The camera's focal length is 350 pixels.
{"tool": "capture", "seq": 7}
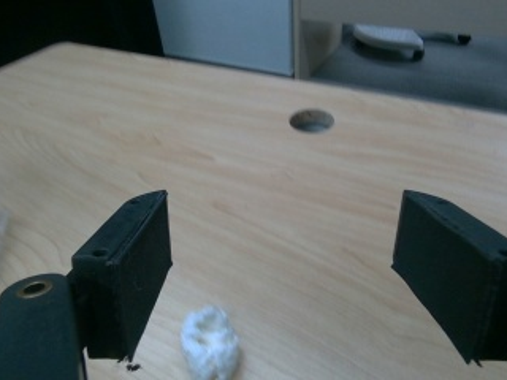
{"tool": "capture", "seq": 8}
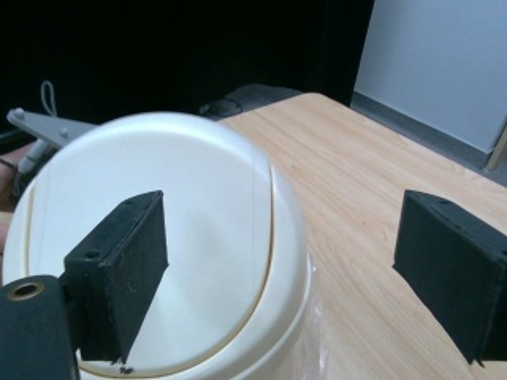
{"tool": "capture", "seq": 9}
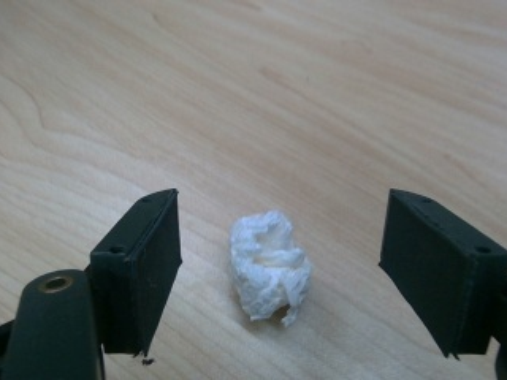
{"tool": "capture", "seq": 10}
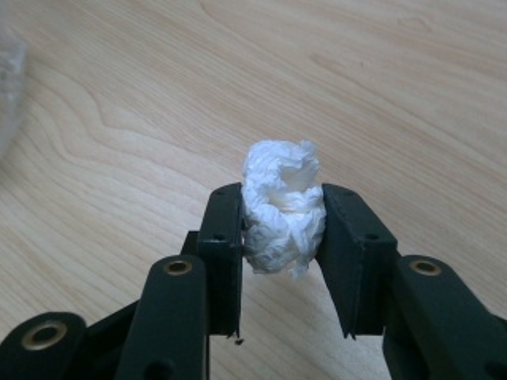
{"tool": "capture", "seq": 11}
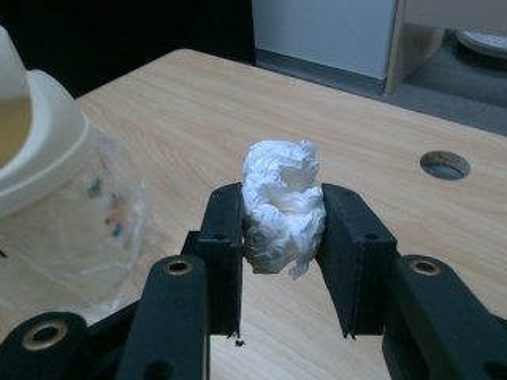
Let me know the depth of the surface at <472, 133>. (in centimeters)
40.4 cm

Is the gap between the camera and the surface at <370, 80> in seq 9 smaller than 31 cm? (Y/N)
Y

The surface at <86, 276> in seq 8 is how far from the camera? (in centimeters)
6.3 cm

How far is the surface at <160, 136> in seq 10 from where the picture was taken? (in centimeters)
18.9 cm

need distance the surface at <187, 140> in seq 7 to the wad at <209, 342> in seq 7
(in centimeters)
24.0 cm

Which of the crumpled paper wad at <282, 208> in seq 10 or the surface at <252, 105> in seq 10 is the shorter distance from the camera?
The crumpled paper wad at <282, 208> in seq 10

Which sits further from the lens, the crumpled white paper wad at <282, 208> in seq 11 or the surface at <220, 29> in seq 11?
The surface at <220, 29> in seq 11

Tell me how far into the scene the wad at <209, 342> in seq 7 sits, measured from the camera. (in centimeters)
19.1 cm

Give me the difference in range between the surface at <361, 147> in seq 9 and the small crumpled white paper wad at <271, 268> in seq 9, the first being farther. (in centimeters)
5.7 cm

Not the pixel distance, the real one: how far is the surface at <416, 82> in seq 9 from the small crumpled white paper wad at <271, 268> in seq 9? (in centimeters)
15.7 cm

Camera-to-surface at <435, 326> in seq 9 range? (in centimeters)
7.9 cm

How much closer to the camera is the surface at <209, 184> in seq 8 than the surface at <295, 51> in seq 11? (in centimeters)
165.8 cm

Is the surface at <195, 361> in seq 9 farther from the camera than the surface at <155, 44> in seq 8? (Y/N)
N

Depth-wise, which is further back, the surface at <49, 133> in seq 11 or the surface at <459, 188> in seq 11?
The surface at <459, 188> in seq 11

